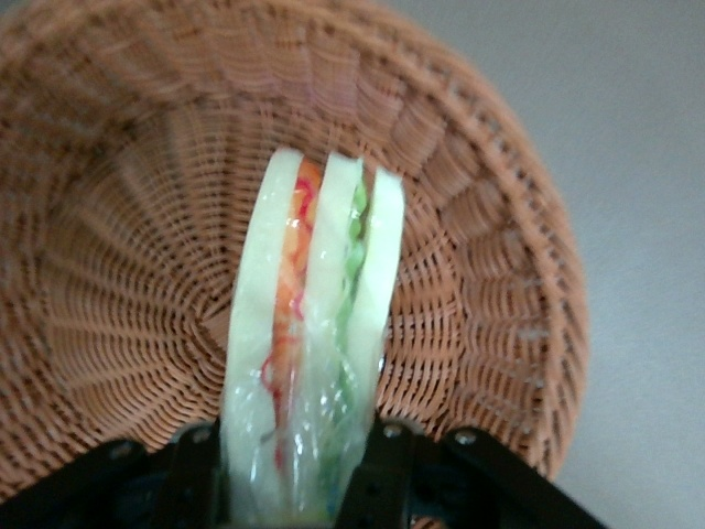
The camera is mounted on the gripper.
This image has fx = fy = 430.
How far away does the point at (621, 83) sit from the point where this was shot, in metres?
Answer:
0.195 m
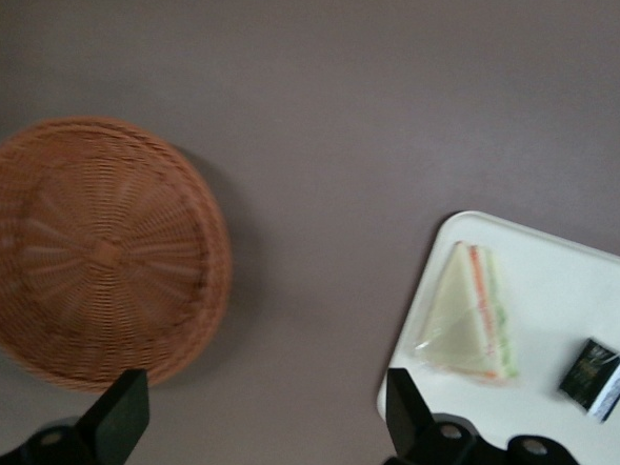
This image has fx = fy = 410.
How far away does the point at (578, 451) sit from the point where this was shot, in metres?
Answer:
0.477 m
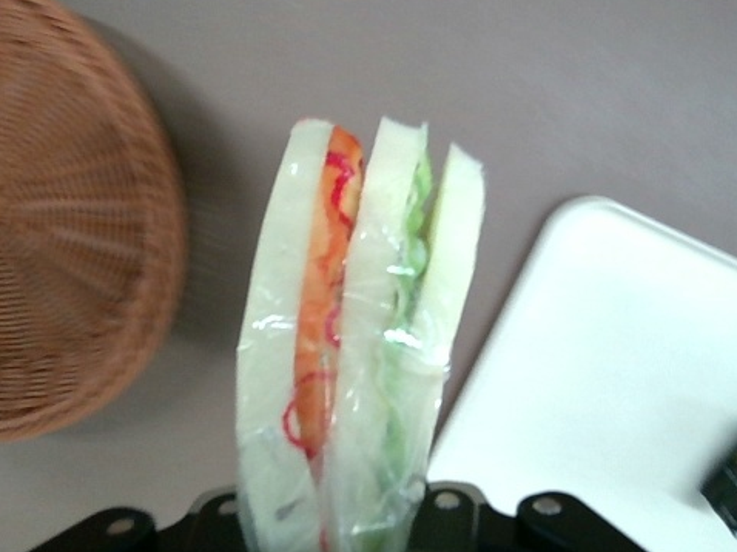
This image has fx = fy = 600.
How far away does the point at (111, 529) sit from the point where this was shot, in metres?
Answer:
0.111 m
